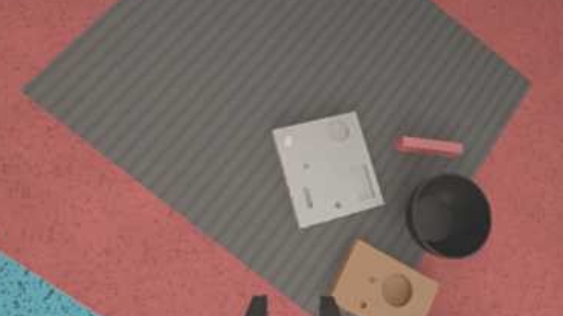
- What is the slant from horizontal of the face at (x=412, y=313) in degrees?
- 1 degree.
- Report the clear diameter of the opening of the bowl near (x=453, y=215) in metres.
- 0.083 m.
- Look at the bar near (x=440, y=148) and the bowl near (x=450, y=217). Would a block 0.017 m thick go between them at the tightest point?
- Yes.
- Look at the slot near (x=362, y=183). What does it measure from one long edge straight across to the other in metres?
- 0.019 m.
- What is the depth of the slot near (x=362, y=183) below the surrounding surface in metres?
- 0.005 m.
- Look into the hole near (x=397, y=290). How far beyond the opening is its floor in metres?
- 0.012 m.
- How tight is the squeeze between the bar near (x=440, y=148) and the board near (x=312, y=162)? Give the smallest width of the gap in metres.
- 0.038 m.
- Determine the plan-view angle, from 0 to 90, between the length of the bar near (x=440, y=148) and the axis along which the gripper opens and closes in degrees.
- 3 degrees.
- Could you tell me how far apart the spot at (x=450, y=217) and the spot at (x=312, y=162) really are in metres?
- 0.170 m.
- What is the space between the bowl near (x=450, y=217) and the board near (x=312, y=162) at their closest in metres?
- 0.022 m.
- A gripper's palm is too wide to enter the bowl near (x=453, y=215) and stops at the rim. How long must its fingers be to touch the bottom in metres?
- 0.043 m.
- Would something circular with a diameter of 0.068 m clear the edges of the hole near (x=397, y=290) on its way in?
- No.
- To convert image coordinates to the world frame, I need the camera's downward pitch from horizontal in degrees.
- 75 degrees.
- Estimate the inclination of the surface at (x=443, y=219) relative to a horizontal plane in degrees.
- 0 degrees.
